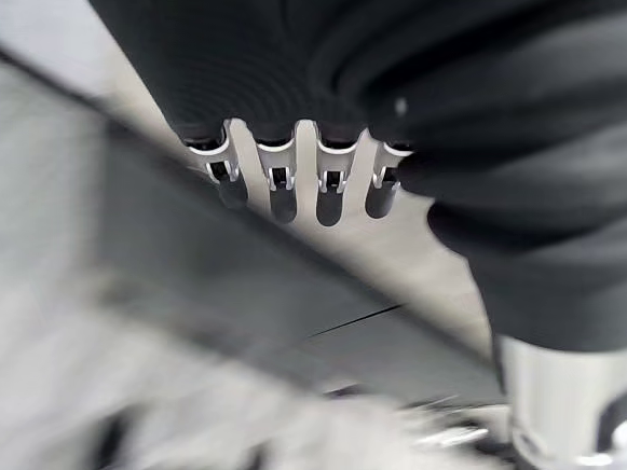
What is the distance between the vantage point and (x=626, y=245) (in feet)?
0.200

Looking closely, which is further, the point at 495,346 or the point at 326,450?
the point at 326,450

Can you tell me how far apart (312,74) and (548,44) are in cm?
4.2

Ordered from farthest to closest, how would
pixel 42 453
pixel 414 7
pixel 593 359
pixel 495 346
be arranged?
pixel 42 453, pixel 495 346, pixel 593 359, pixel 414 7

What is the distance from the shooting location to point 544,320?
0.261ft

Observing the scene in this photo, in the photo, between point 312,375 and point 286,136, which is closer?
point 286,136

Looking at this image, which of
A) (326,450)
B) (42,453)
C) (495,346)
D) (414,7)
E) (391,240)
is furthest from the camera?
(326,450)

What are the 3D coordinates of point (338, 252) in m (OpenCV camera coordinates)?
(0.036, 0.026, 0.477)

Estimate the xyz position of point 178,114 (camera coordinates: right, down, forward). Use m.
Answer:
(-0.037, -0.033, 0.097)

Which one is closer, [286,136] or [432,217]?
[432,217]

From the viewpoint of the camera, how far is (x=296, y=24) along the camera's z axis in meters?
0.064

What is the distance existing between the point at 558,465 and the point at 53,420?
81.7 cm

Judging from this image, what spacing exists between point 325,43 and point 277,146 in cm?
7.6

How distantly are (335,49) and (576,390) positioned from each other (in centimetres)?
9.9

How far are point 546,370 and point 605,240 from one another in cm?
4.5

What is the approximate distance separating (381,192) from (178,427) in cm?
78.2

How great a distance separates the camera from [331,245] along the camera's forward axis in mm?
467

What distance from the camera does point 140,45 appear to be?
77 millimetres

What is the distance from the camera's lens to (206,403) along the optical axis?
0.767 metres

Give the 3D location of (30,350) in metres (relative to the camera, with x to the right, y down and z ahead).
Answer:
(-0.549, 0.226, 0.648)

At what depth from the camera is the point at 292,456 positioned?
81.3 cm

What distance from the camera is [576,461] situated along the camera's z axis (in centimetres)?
9.4

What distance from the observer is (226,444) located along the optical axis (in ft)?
2.460
